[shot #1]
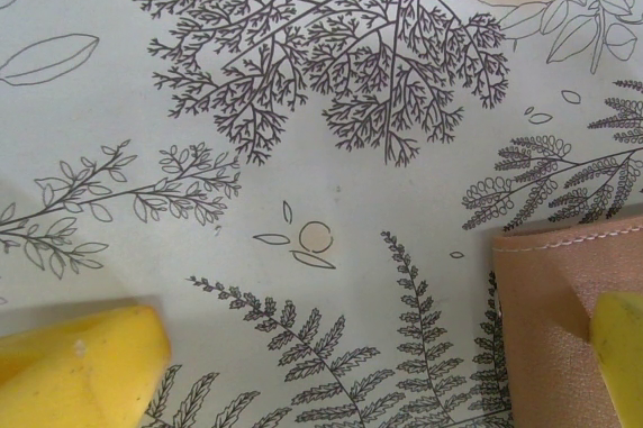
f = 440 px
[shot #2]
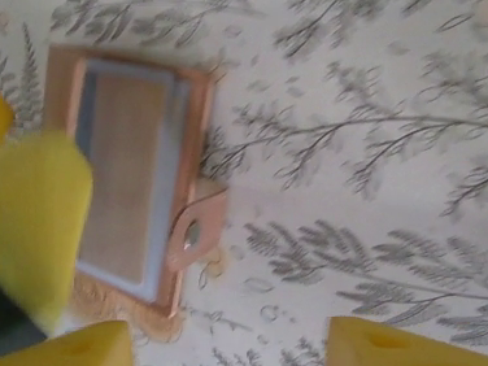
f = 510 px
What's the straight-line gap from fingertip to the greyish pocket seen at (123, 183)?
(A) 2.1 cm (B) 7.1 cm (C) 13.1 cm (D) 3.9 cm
(C) 13.1 cm
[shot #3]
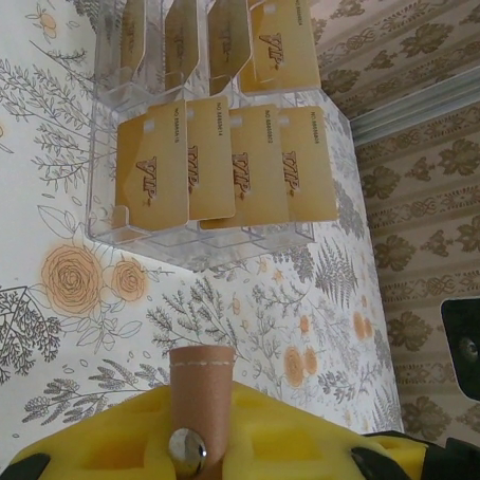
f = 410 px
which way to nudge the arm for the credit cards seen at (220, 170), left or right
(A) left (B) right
(B) right
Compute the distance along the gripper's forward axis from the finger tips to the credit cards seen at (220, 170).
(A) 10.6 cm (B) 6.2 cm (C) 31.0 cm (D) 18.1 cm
(D) 18.1 cm
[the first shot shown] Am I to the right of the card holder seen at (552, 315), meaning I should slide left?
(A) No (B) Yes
(A) No
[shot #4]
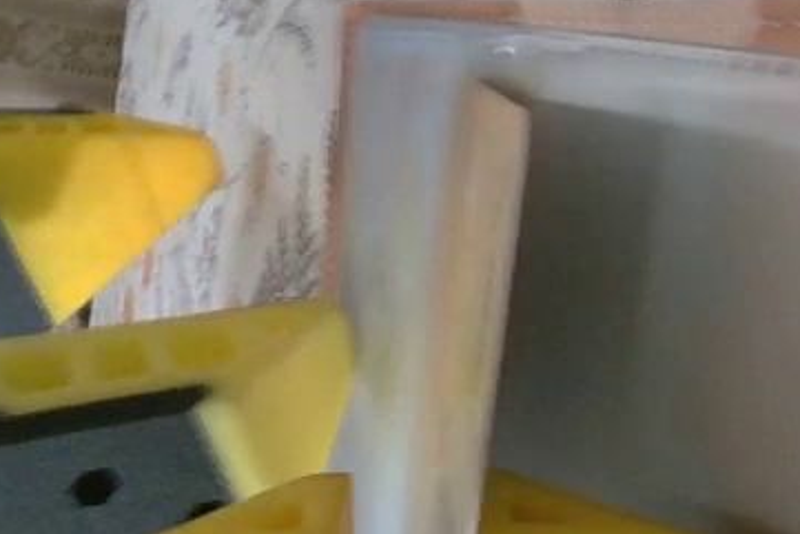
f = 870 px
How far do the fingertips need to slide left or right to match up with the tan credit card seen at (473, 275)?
right 0.9 cm
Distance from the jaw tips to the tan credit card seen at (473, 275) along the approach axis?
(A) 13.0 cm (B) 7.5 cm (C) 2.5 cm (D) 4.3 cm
(C) 2.5 cm
